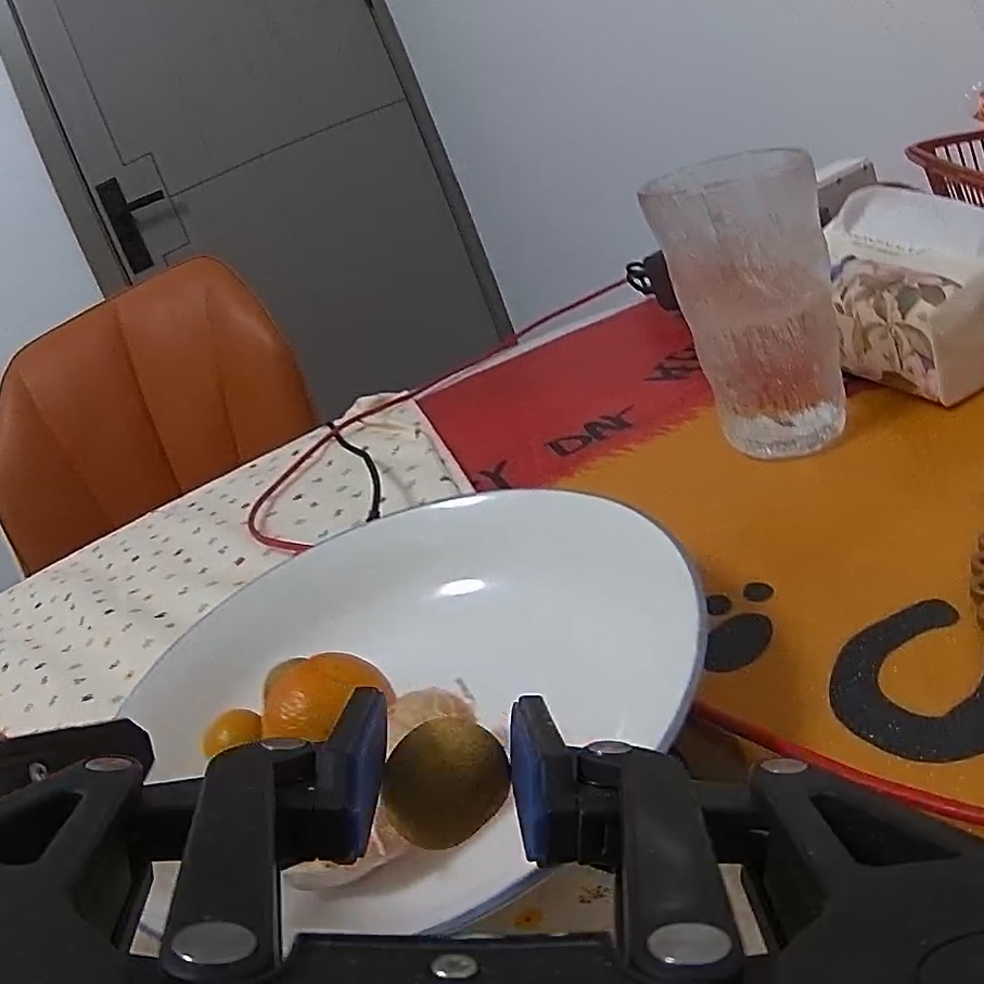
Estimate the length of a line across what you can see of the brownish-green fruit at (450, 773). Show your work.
Physical size ≈ 2.1 cm
Endpoints: (397, 827), (491, 733)
Size in the image = √((491 − 397)² + (827 − 733)²) = 133 px
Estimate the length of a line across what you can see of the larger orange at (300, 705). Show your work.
Physical size ≈ 4.1 cm
Endpoints: (261, 728), (373, 666)
Size in the image = √((373 − 261)² + (728 − 666)²) = 128 px
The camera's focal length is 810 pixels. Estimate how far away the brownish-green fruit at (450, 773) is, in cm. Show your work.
Distance = focal length × physical size / size in the image = 810 × 2.1 / 133 = 12.8 cm
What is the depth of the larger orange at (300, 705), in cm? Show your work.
Distance = focal length × physical size / size in the image = 810 × 4.1 / 128 = 25.9 cm
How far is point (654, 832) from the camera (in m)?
0.076
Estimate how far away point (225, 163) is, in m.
1.754
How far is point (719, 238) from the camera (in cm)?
30.0
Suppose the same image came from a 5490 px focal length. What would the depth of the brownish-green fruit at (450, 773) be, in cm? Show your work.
Distance = focal length × physical size / size in the image = 5490 × 2.1 / 133 = 86.7 cm
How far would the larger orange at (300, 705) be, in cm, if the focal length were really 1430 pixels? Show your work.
Distance = focal length × physical size / size in the image = 1430 × 4.1 / 128 = 45.8 cm
